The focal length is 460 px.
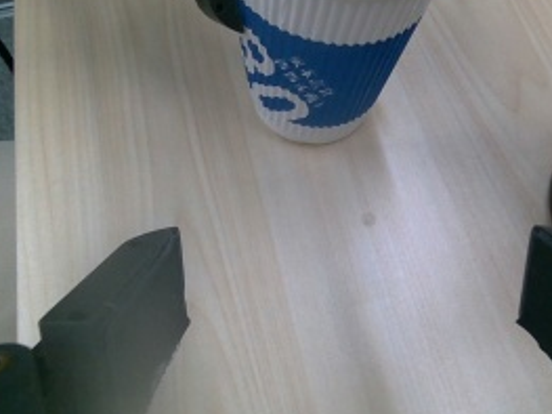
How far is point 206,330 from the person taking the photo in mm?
180

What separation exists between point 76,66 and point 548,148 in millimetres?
237

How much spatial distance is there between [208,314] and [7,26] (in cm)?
123.5

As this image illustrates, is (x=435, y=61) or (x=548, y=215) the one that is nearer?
(x=548, y=215)

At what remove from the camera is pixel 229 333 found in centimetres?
17.9

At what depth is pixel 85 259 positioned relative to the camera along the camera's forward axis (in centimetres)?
19.7

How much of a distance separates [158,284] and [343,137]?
146mm

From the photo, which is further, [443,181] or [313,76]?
[443,181]

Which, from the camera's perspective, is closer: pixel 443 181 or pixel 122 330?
pixel 122 330

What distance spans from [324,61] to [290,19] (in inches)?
0.74

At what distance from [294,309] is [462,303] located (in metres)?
0.07

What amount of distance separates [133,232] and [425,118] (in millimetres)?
144

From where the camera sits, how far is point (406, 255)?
18.7 centimetres

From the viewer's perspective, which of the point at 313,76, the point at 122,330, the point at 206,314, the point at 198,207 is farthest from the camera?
the point at 198,207

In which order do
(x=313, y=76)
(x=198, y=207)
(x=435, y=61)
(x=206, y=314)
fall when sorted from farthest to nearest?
(x=435, y=61) > (x=198, y=207) > (x=206, y=314) > (x=313, y=76)

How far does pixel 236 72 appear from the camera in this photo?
0.772ft

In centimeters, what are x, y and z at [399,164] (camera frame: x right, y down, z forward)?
(5.7, -1.9, 20.6)

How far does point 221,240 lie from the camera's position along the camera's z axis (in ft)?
0.64

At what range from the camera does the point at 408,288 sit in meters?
0.18

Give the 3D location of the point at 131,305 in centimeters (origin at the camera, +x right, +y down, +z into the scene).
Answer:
(-2.3, 1.6, 7.4)

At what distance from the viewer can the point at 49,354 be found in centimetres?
6.6

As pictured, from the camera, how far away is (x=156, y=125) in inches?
8.83

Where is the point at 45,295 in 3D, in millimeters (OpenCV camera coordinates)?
(-94, 36, 192)
